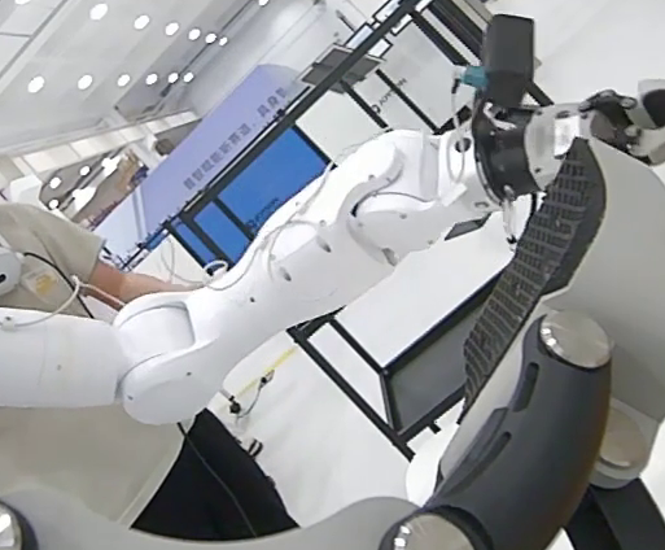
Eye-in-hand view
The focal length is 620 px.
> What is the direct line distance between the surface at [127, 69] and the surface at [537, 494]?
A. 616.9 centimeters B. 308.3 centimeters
A
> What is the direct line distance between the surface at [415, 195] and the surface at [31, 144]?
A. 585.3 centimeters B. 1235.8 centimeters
A
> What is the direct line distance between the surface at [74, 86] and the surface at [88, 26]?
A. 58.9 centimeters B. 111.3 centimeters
A
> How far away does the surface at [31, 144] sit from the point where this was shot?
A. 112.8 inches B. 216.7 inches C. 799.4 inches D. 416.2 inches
B
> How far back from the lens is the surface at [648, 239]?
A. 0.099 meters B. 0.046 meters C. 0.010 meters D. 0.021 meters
A
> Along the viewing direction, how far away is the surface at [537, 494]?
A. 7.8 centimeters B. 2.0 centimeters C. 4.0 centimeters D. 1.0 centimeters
A
